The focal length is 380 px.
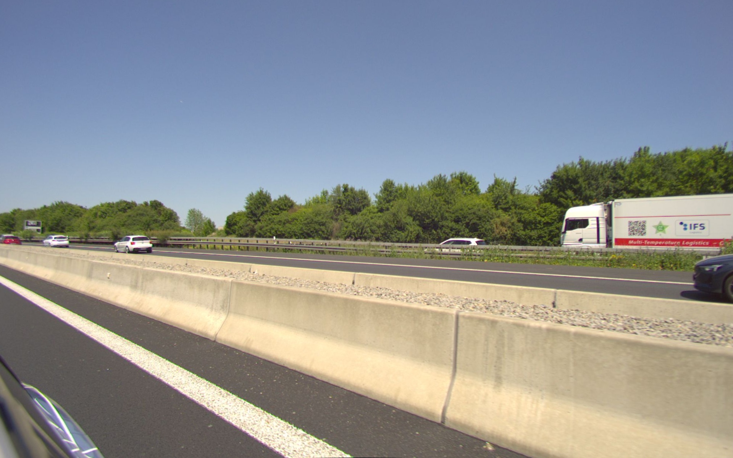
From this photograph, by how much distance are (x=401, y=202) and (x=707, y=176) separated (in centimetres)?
3544

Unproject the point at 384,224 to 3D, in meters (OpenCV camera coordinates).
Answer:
(3.59, -0.45, 57.43)

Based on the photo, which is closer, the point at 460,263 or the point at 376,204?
the point at 460,263

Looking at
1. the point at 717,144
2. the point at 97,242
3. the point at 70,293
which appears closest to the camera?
the point at 70,293

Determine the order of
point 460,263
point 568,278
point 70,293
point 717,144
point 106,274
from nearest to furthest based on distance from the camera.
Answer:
point 106,274, point 70,293, point 568,278, point 460,263, point 717,144

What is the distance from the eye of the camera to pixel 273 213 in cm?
7259

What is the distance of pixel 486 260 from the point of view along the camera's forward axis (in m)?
20.2

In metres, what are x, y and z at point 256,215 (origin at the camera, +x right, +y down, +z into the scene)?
(-20.29, -2.26, 74.19)

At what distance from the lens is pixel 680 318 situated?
402 centimetres

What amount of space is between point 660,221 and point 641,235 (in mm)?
1134

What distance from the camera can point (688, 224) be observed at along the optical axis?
20.5 meters

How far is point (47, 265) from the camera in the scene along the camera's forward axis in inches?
513

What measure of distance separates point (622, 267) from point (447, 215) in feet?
121

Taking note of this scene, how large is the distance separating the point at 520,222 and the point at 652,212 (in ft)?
89.9

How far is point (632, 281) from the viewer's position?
1109 centimetres

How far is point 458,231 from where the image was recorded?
5107 centimetres

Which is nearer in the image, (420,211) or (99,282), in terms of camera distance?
(99,282)

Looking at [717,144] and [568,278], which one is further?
[717,144]

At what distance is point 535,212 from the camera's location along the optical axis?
51182 mm

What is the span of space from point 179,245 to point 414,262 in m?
30.4

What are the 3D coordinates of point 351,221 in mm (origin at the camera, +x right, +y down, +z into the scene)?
(-1498, -965, 60800)

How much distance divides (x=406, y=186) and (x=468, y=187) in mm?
10948

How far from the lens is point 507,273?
1386 centimetres
